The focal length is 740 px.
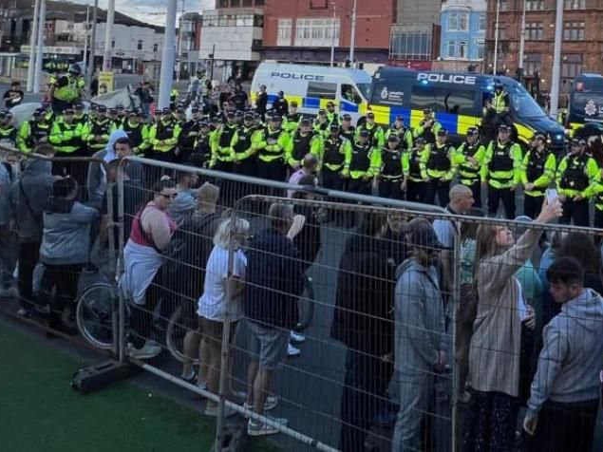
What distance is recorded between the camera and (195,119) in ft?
57.7

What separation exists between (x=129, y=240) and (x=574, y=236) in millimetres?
3613

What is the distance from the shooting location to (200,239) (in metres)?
5.43

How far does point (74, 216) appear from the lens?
676cm

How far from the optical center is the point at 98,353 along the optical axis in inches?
263

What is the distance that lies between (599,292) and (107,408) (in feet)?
11.9

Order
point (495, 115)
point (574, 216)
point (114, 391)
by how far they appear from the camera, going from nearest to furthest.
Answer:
point (114, 391)
point (574, 216)
point (495, 115)

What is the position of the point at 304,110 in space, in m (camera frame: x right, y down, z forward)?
(0.12, -4.72, 30.10)

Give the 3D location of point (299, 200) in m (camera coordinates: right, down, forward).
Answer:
(-0.01, -0.15, 4.31)

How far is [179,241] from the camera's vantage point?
221 inches

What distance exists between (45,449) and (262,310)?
68.6 inches

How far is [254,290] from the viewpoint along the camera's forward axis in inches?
190

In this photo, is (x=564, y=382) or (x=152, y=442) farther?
(x=152, y=442)

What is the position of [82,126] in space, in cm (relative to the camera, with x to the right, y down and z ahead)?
(-415, -188, 1402)

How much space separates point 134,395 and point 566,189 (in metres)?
8.92

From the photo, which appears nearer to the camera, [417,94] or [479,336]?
[479,336]

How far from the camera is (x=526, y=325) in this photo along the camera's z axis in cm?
411

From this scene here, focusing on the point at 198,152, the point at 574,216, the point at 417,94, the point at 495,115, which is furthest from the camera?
the point at 417,94

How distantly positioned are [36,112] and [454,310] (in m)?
12.5

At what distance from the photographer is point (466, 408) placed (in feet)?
13.9

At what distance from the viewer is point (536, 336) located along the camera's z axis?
165 inches

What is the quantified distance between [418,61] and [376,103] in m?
52.9

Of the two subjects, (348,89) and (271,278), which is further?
(348,89)
